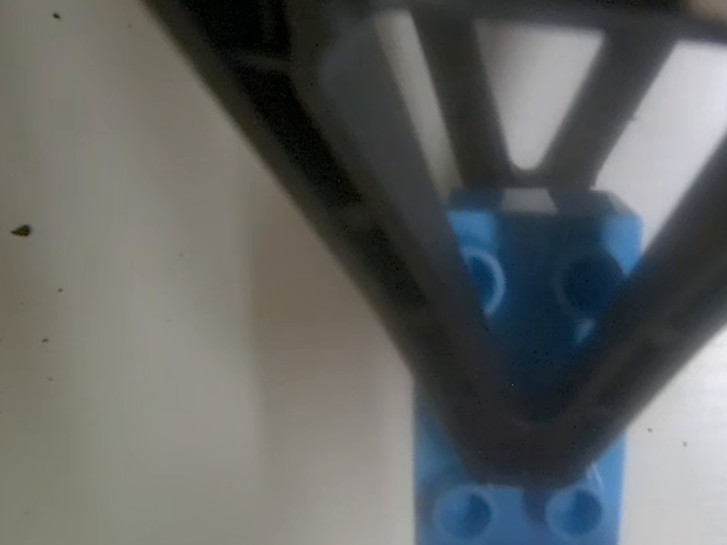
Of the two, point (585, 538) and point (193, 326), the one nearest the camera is point (585, 538).
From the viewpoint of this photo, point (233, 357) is 176 mm away.
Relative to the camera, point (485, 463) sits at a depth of 80 mm.
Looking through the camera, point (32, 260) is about 176 mm away.
